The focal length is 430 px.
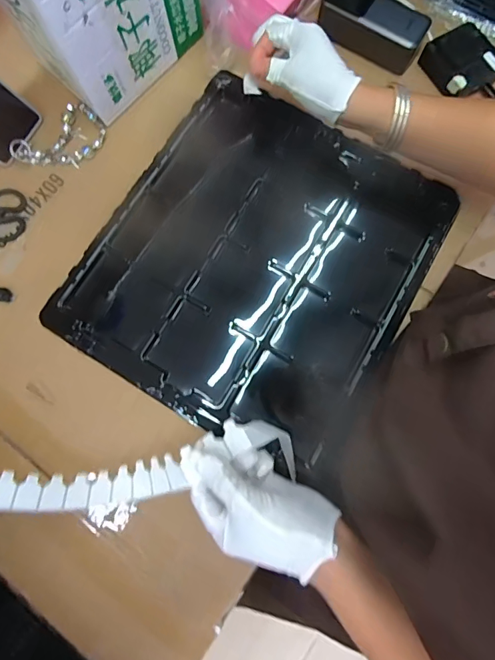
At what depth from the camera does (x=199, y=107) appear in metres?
0.48

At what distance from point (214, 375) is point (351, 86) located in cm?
32.4

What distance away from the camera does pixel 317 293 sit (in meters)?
0.47

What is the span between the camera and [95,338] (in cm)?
46.5

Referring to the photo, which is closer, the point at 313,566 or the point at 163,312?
the point at 313,566

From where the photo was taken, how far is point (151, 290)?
475 mm

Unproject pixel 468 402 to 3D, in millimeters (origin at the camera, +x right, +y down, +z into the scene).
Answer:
(149, 45, 293)

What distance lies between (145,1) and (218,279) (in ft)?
1.00

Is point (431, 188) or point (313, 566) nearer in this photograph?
point (313, 566)

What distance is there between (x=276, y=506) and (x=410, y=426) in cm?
11.8

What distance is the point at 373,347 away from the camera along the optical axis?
460 mm

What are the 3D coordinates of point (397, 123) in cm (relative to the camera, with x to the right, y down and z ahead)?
(14.7, -20.5, 39.1)

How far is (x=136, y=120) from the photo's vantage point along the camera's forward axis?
0.49m

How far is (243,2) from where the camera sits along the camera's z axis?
17.75 inches

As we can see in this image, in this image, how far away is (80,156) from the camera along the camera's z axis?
48.3 cm

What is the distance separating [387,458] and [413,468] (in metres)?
0.03

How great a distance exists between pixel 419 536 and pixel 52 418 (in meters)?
0.36

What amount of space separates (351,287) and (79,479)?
33.0cm

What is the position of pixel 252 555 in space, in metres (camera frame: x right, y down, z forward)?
(0.004, 0.167, 0.352)

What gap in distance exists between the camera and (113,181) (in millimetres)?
479

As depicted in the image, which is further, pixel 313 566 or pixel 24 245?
pixel 24 245
